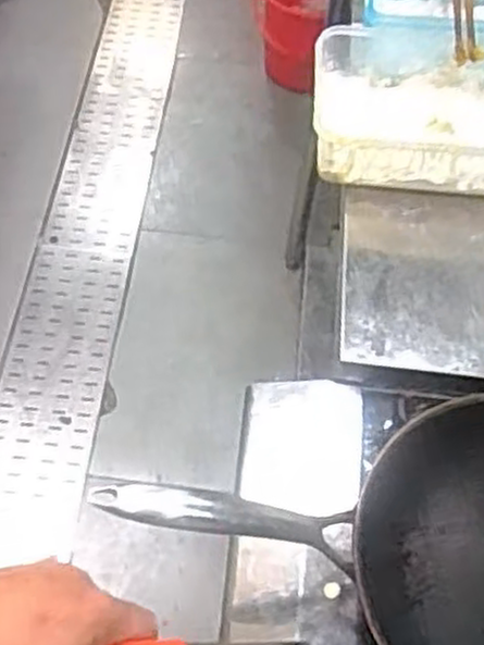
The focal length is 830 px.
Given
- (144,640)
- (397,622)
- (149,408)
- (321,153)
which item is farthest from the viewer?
(149,408)

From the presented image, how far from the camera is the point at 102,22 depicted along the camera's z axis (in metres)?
2.276

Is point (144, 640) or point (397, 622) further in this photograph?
point (397, 622)

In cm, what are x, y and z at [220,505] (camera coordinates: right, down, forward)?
(-1.6, 12.9, 58.9)

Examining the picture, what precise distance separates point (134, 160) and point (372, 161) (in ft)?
4.193

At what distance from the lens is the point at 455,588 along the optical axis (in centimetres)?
65.2

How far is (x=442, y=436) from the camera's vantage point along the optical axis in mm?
712

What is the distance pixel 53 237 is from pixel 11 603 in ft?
4.857

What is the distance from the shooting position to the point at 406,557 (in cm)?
66.1

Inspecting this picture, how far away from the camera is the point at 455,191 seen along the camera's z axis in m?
0.842

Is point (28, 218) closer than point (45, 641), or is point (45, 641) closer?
point (45, 641)

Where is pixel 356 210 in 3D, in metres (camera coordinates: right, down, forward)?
(0.115, -0.115, 0.845)

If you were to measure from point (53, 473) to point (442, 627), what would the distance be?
3.390ft

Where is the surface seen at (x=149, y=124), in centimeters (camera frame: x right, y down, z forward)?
(-23.6, -50.1, 206.3)

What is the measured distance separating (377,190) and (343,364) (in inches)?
8.01

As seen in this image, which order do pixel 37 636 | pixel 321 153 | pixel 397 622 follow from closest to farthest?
pixel 37 636 → pixel 397 622 → pixel 321 153

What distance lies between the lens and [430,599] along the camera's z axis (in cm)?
64.4

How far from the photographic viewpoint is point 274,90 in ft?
6.872

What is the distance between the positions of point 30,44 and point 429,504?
1863mm

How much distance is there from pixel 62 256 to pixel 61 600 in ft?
4.689

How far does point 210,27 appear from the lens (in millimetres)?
2281

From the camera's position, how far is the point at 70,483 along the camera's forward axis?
1530 millimetres
